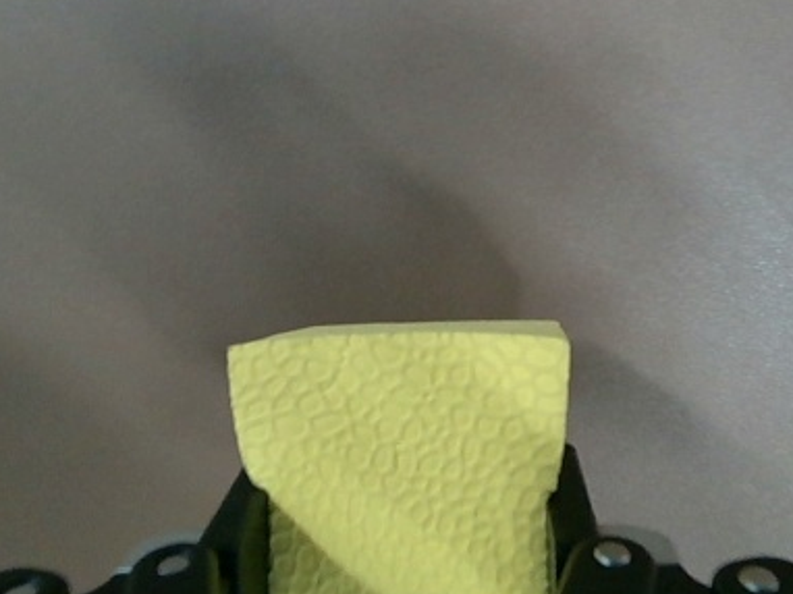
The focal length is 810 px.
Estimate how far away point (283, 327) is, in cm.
22.7
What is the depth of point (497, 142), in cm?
21.6
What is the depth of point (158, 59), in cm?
22.7
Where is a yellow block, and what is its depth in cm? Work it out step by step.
Pixel: (405, 443)
Edge pixels: (272, 502), (544, 502)
Size in pixels = 544 - 272 = 272 px
Physical size: about 4.5 cm
Depth = focal length * physical size / size in pixels = 810 * 4.5 / 272 = 13.4 cm
